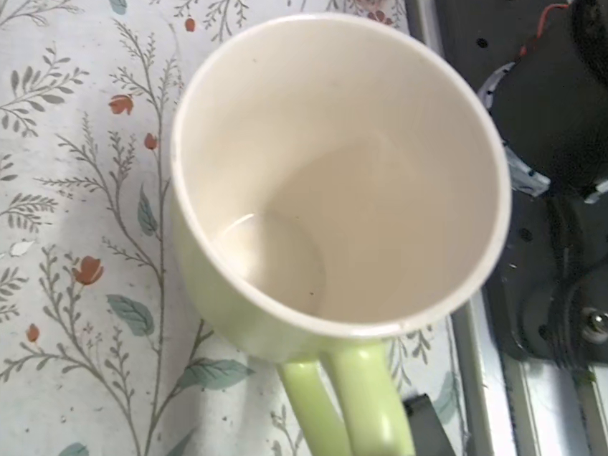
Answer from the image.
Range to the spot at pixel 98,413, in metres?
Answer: 0.174 m.
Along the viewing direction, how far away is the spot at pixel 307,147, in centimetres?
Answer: 17.8 cm.
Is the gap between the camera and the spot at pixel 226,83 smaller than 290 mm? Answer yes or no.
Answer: Yes.
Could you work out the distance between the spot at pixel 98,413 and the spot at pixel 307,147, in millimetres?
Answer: 122 mm.
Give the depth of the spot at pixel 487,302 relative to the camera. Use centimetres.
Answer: 23.2 cm.
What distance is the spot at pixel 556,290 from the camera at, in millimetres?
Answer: 228 mm.
